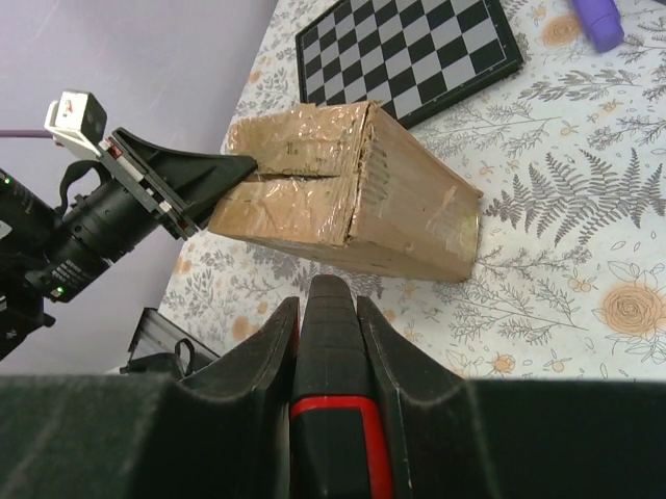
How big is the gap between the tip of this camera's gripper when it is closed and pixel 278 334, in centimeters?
4.5

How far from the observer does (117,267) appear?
30.59 inches

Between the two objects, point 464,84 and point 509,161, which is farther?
point 464,84

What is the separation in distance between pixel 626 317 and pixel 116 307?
80.8cm

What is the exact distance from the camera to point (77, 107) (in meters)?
0.345

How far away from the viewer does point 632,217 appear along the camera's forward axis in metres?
0.359

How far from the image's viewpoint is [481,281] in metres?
0.428

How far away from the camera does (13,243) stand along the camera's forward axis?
29.9 centimetres

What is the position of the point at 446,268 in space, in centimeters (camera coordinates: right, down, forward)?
(10.8, 1.4, 38.9)

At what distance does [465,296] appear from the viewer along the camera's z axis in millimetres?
433

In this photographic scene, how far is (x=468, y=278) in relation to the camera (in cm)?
43.7

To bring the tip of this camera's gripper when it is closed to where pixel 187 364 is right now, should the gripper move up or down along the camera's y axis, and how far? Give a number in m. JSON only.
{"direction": "down", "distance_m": 0.167}

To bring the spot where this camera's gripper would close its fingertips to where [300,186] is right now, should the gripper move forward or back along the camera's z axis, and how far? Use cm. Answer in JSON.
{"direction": "forward", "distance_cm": 17.0}

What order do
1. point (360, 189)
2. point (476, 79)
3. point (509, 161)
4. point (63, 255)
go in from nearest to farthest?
point (360, 189) → point (63, 255) → point (509, 161) → point (476, 79)

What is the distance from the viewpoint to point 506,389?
0.033 m

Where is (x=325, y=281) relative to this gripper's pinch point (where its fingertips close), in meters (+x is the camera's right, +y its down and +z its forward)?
(-0.002, -0.008, 0.012)

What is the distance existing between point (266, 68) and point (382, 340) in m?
0.823

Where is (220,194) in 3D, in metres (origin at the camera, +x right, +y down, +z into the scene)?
(-0.101, -0.053, 0.364)

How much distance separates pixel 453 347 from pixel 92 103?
417 mm

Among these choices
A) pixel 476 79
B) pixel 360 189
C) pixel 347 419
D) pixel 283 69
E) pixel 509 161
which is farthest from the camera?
pixel 283 69

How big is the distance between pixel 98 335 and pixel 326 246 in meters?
0.671

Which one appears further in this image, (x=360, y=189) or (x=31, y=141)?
(x=31, y=141)

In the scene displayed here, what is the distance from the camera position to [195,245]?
2.597ft

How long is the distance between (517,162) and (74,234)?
432 mm

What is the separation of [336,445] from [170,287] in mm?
802

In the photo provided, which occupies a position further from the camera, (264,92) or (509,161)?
(264,92)

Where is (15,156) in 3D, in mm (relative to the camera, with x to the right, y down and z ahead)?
(-495, -152, 628)
